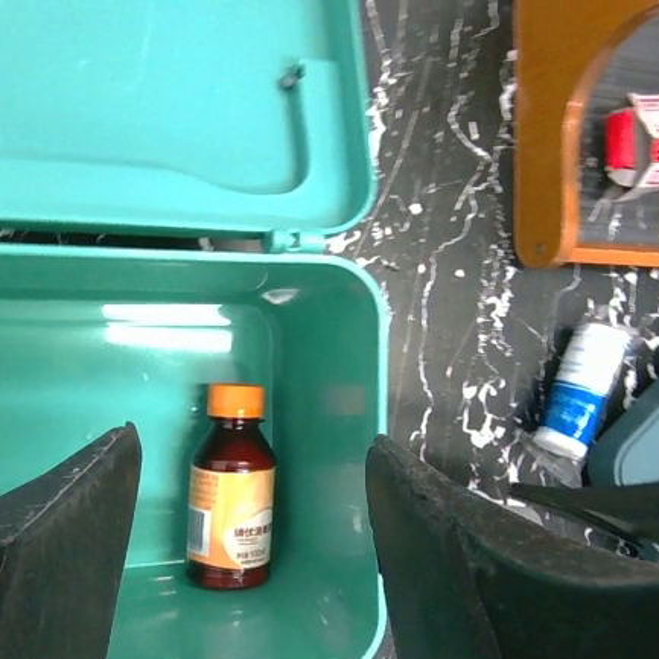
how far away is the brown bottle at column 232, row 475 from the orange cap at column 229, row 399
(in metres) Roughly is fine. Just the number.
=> 0.04
